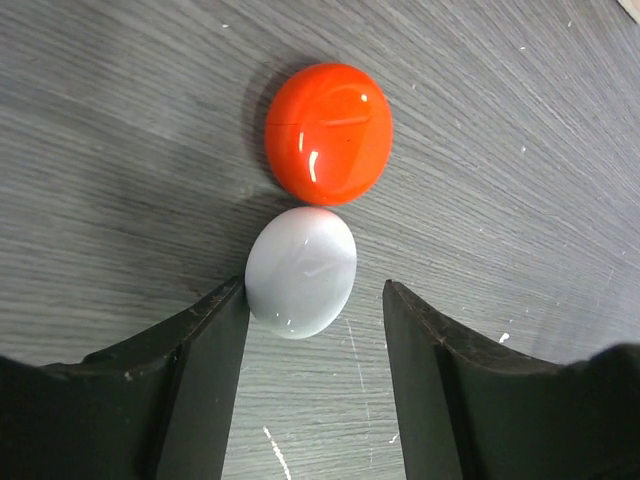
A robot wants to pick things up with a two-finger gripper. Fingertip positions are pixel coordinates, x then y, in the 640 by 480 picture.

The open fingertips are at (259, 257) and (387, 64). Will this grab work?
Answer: Yes

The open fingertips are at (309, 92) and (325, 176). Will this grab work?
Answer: No

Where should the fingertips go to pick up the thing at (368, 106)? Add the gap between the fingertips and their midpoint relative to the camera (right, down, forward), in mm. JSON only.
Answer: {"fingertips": [[306, 237], [330, 31]], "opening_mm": 74, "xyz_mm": [-1, -37, 145]}

